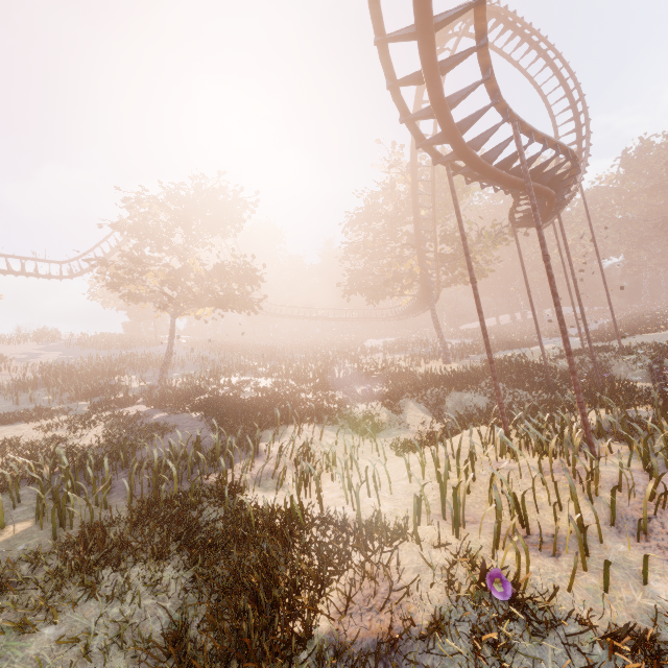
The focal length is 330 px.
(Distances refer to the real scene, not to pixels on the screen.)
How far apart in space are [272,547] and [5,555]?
5475 millimetres

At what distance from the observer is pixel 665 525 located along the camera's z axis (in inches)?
236

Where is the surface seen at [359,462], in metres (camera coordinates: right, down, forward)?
(0.97, 4.91, 12.73)

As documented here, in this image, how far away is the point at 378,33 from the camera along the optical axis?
24.9ft

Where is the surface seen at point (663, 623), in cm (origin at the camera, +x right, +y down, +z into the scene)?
(424, 373, 430)

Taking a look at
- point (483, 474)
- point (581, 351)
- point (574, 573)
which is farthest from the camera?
point (581, 351)

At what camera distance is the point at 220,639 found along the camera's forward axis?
4613mm

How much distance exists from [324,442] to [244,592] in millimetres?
8519

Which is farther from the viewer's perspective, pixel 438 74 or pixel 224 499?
pixel 224 499

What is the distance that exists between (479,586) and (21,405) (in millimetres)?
27195

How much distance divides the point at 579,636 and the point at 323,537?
396 centimetres

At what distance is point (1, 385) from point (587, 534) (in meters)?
33.2

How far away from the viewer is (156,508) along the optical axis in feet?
26.9

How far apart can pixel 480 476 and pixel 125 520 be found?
855 cm

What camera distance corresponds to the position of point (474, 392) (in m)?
17.7

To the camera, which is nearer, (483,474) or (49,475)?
(483,474)

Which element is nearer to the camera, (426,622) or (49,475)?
(426,622)

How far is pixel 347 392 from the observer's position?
866 inches

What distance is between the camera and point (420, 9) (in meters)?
6.39

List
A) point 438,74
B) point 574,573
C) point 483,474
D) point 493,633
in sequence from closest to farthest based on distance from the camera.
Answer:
point 493,633
point 574,573
point 438,74
point 483,474

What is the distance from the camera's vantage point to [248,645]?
4.18 meters

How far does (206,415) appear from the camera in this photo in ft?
56.6

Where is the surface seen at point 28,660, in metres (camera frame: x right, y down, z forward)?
(-4.08, 4.36, 4.47)
